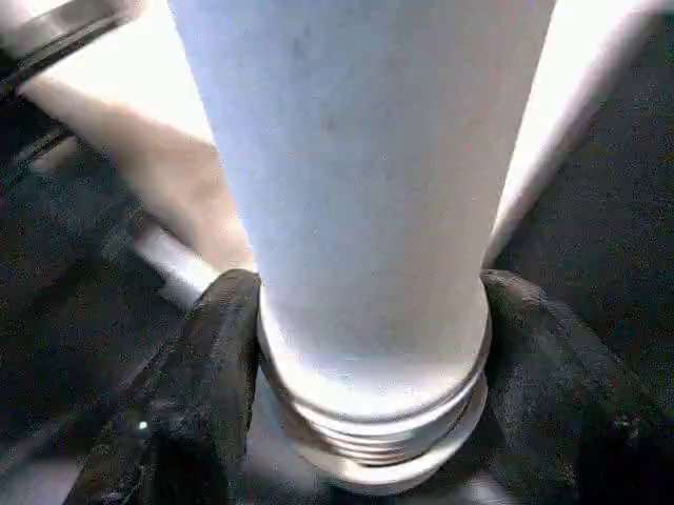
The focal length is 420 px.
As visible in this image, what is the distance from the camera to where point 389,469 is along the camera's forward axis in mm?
92

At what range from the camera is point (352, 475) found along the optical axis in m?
0.09

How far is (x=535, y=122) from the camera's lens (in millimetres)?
167

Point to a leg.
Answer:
(369, 178)
